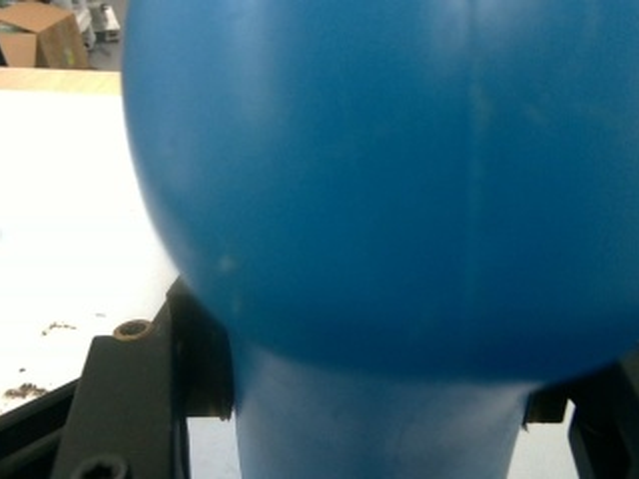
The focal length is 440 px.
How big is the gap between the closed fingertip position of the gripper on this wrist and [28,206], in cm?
24.9

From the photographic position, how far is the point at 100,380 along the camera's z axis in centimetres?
6.1

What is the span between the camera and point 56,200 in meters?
0.277

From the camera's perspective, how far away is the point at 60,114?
14.81 inches

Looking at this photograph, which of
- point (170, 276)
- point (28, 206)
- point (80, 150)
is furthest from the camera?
point (80, 150)

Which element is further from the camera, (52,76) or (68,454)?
(52,76)

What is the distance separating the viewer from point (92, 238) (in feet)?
0.819

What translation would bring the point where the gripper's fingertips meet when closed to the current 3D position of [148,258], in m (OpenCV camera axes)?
(-0.103, 0.003, 0.125)

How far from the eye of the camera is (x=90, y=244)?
0.246m

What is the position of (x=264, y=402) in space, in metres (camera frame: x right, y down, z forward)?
(-0.009, 0.028, 0.074)

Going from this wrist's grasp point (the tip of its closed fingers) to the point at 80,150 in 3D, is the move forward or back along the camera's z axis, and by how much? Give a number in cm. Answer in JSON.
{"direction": "forward", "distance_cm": 21.5}

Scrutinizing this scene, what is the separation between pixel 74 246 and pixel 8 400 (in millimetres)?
96

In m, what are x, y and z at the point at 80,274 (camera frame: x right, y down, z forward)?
(-0.126, 0.018, 0.226)

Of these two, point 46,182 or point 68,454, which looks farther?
point 46,182

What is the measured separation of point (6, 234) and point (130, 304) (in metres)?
0.102

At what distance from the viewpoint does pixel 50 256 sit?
23.6 cm

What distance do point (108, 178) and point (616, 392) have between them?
1.016 ft

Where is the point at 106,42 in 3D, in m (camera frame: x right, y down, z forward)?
(-1.235, -1.142, 2.485)

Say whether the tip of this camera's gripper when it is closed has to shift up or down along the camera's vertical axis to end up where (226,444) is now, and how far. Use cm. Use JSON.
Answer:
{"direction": "down", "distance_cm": 6.9}

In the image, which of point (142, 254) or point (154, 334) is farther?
point (142, 254)

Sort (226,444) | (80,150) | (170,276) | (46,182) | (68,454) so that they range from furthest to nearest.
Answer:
(80,150)
(46,182)
(170,276)
(226,444)
(68,454)

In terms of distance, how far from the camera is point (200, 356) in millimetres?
80

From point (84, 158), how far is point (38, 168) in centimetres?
3.1

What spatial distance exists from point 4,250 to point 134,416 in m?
0.238

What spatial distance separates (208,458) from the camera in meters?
0.157

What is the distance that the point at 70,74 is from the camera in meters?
0.467

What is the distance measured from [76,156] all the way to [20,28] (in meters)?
1.917
